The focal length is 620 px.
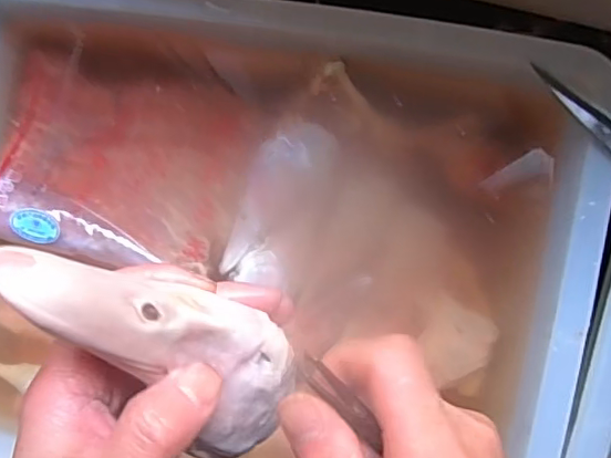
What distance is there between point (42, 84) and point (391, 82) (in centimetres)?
27.9

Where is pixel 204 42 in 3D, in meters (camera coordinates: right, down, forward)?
(-0.081, -0.148, 0.491)

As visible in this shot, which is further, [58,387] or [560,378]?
[560,378]

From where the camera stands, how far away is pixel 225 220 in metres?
0.497

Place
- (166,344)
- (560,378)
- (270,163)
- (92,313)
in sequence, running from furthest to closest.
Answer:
(270,163)
(560,378)
(166,344)
(92,313)

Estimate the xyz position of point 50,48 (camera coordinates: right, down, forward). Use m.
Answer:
(-0.204, -0.145, 0.487)

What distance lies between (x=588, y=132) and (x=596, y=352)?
0.143m

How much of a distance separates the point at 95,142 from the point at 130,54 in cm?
7.6

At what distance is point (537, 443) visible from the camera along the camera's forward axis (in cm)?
41.4

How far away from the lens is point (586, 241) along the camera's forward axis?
0.415 meters

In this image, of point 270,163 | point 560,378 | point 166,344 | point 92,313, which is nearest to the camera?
point 92,313

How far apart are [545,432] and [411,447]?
0.254 meters

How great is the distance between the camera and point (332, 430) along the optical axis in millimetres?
209

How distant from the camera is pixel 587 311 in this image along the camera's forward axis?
416mm

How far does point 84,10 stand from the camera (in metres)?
0.478

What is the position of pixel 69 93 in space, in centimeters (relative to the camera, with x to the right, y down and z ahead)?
(-19.4, -11.1, 49.8)

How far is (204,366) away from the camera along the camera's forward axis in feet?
0.693

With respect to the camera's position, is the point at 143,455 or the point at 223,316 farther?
the point at 223,316

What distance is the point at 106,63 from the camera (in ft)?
1.629

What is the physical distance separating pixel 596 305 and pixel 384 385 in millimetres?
262

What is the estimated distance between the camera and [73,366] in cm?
20.5

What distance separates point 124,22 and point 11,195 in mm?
164

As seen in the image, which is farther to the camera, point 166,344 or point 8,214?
point 8,214
